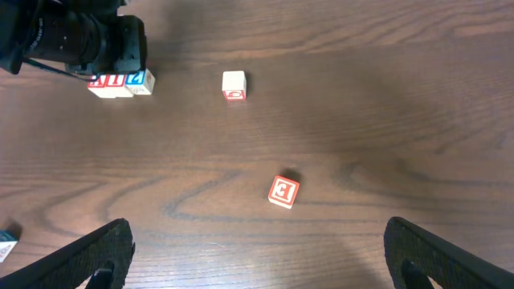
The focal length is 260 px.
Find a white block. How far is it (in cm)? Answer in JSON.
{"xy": [140, 81], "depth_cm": 38.2}
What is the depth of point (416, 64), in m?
0.383
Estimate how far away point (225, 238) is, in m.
0.329
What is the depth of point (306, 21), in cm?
42.9
